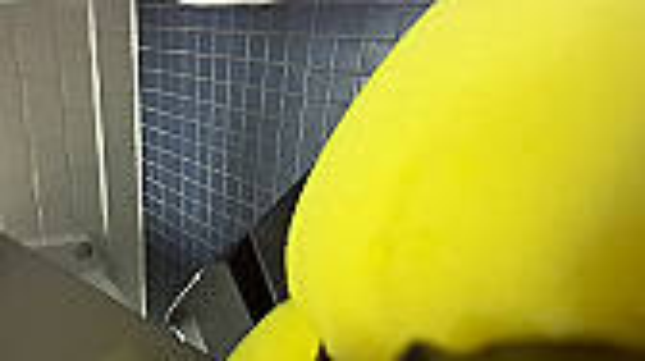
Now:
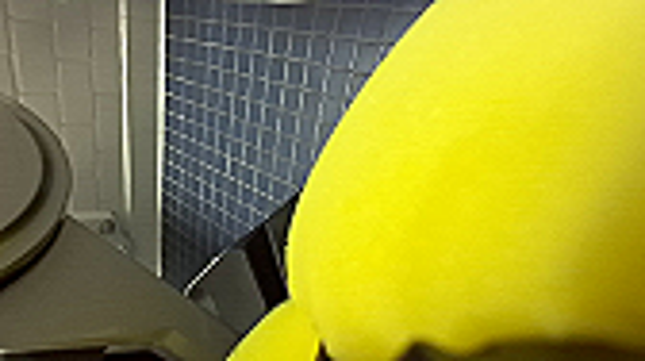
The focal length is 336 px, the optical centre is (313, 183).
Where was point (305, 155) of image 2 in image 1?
[289, 160]
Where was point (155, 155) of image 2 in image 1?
[134, 172]
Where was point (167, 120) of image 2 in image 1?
[144, 135]
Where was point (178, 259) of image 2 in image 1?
[162, 279]
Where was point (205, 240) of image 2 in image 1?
[190, 257]
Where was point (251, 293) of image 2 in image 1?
[235, 307]
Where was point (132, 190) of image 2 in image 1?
[109, 209]
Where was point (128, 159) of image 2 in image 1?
[104, 177]
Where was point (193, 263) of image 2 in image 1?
[178, 282]
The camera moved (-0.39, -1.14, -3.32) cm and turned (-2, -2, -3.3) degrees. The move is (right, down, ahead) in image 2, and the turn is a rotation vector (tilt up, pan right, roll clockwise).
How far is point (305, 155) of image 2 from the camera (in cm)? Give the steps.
Same point in image 1: (289, 160)
Lens distortion: small
Corrected for the turn = (289, 160) rotated by (2, 2, 3.3) degrees = (302, 147)
Parallax in y = 147 - 155 = -8 px, too small to triangulate
Depth by eye ≈ 70.9 cm
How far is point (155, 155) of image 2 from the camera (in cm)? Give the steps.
Same point in image 1: (134, 172)
Lens distortion: small
Corrected for the turn = (134, 172) rotated by (2, 2, 3.3) degrees = (150, 151)
Parallax in x = 150 - 155 = -5 px, too small to triangulate
Depth by eye ≈ 106.3 cm
